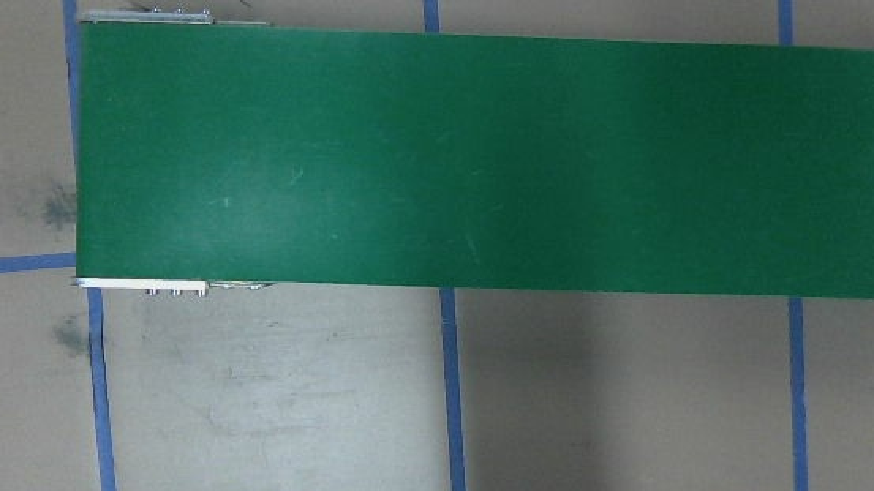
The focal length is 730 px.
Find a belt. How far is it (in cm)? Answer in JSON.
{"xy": [479, 160], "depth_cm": 43.4}
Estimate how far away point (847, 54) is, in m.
0.440
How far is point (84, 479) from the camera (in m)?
0.504
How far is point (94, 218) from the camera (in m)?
0.426
